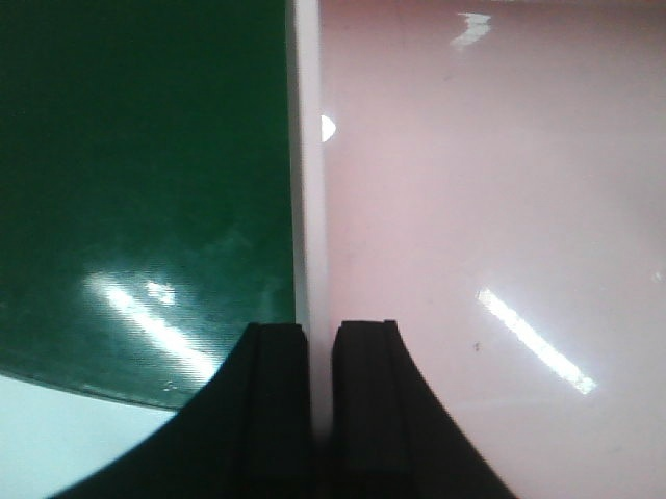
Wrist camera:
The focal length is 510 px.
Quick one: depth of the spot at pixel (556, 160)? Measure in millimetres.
It's about 217 millimetres away.

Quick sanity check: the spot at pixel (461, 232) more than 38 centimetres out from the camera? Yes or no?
no

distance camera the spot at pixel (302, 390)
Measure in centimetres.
Close to 8.7 centimetres.

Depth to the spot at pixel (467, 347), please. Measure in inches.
The depth is 8.3 inches.

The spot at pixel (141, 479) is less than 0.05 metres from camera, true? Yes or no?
no

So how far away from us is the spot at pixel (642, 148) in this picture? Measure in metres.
I'd estimate 0.222 metres.

